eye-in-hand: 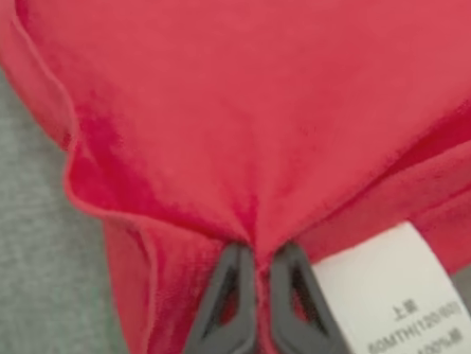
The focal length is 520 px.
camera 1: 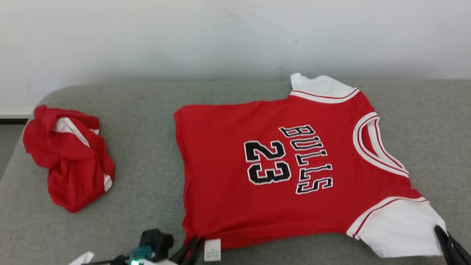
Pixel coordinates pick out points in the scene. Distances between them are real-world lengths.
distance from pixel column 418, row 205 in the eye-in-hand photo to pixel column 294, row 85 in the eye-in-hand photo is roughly 0.047 m
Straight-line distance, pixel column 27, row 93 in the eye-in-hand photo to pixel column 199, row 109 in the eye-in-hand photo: 0.046 m.
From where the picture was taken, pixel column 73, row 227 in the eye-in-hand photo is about 0.130 m away.
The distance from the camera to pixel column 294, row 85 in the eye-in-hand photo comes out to 0.144 m.
